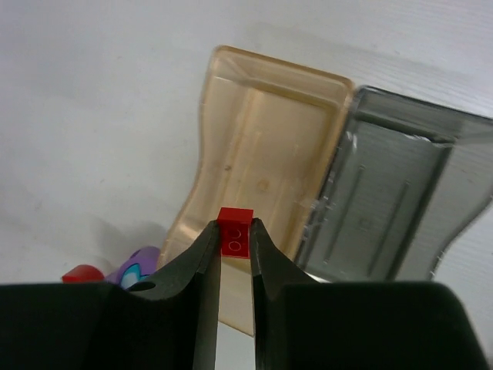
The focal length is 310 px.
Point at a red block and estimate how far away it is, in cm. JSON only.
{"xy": [233, 220], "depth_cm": 13.9}
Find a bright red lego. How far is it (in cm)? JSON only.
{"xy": [85, 273], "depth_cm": 24.4}
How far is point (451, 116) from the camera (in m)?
0.16
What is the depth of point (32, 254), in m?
0.31
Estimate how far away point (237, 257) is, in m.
0.14
